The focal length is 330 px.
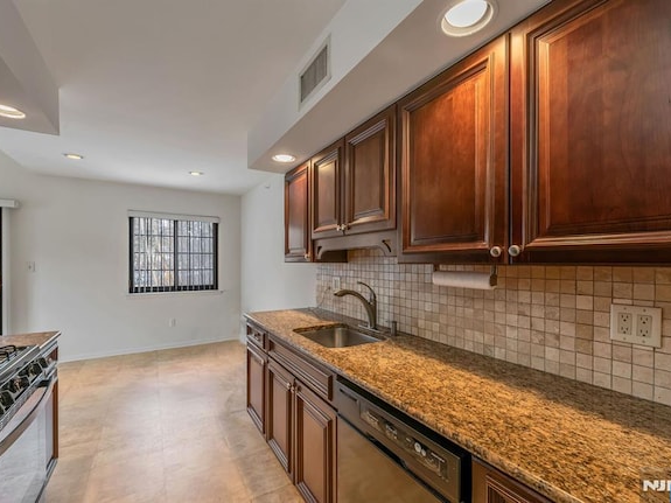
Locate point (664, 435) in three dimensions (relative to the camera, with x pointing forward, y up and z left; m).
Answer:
(0.82, -0.47, -0.85)

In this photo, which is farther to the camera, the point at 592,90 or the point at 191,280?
the point at 191,280

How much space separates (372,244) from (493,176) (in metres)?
0.77

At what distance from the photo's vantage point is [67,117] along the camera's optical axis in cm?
245

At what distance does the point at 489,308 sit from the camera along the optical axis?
1.49 m

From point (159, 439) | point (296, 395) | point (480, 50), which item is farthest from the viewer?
point (159, 439)

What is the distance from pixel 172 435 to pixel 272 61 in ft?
9.02

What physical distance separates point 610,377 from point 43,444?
8.90ft

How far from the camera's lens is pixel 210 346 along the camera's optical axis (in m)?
5.07

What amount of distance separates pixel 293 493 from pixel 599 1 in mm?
2524

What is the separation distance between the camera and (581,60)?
0.88m

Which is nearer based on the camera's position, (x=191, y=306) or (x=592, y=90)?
(x=592, y=90)

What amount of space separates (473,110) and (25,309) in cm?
539

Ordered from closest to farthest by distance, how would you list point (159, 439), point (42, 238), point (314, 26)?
point (314, 26)
point (159, 439)
point (42, 238)

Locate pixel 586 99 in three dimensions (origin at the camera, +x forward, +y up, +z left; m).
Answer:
(0.87, 0.41, -0.68)

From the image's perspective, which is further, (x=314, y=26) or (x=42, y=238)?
(x=42, y=238)

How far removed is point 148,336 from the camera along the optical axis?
191 inches

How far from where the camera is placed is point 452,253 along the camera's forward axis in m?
1.25

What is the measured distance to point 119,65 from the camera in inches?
71.7

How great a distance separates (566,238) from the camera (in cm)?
91

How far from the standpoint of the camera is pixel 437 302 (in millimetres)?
1768

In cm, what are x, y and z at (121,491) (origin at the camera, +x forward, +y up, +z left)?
(196, -143, 127)

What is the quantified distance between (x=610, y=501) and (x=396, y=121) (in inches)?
57.3
